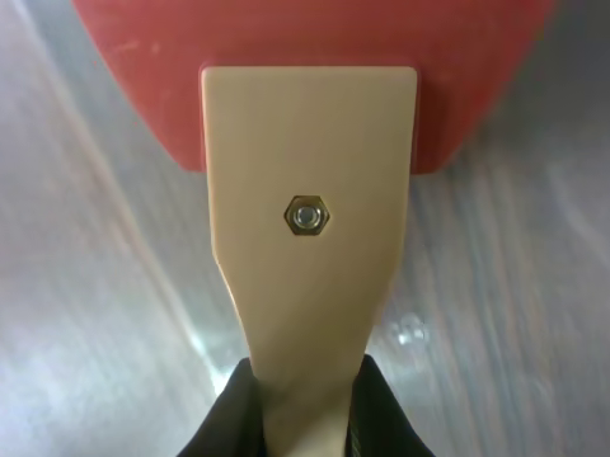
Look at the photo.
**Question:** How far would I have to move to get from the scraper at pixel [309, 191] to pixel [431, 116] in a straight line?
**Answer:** 24 mm

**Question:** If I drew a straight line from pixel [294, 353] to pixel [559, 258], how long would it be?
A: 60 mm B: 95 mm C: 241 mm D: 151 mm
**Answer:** B

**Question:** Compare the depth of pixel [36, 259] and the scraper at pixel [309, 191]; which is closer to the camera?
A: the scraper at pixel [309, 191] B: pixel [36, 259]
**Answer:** A

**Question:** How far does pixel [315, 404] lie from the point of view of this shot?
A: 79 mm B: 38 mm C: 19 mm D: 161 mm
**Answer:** A

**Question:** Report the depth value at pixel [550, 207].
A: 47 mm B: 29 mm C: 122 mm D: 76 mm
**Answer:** C

